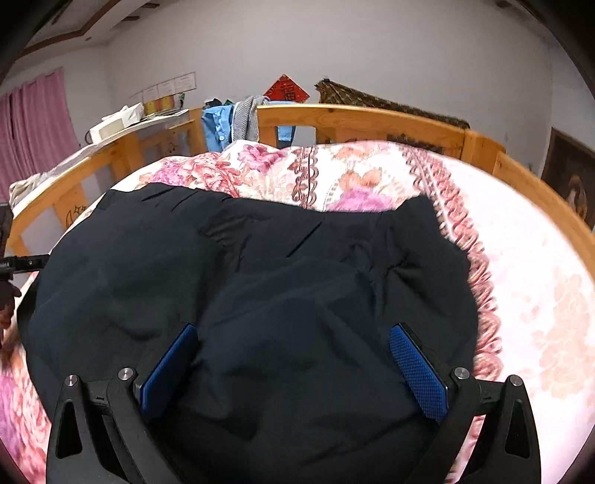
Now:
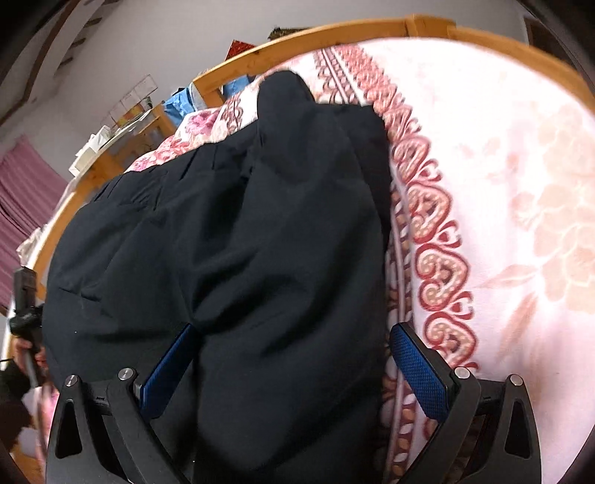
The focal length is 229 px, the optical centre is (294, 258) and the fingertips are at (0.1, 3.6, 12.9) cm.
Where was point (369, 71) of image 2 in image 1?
[456, 204]
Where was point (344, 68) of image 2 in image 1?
[436, 188]
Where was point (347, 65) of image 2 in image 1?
[438, 186]
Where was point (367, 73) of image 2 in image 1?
[455, 205]
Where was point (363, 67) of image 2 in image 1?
[452, 196]
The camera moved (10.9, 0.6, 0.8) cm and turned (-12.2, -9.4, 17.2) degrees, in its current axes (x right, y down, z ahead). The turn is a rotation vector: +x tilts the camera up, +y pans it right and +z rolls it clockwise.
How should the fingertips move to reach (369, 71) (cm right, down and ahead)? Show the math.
In image 1: (456, 204)
Lens distortion: too large to triangulate
Depth by eye ≈ 14.6 cm
Right of the camera ≈ 6.8 cm
Down from the camera ≈ -16.8 cm
Offset = (right, down, depth) − fingertips = (6.8, -16.8, 14.6) − (0.1, 3.6, 12.9) = (6.7, -20.4, 1.7) cm
Between the fingers? no
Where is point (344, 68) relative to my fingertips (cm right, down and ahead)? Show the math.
In image 1: (436, 188)
Lens distortion: too large to triangulate
Depth by eye ≈ 16.6 cm
Right of the camera ≈ 4.9 cm
Down from the camera ≈ -19.0 cm
Offset = (right, down, depth) − fingertips = (4.9, -19.0, 16.6) − (0.1, 3.6, 12.9) = (4.8, -22.6, 3.7) cm
Between the fingers? no
